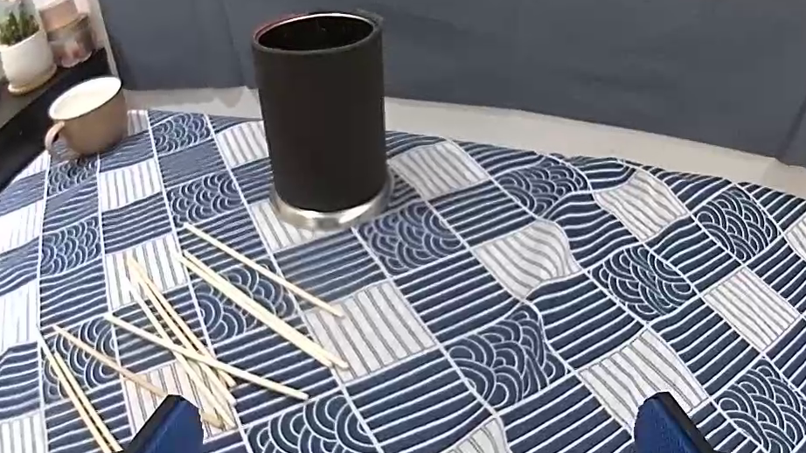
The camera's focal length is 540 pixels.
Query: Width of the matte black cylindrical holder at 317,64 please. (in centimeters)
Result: 10 centimeters
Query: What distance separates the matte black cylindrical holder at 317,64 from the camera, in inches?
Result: 15 inches
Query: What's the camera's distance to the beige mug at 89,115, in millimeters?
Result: 536 millimeters
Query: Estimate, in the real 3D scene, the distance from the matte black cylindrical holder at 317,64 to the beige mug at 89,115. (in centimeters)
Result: 34 centimeters
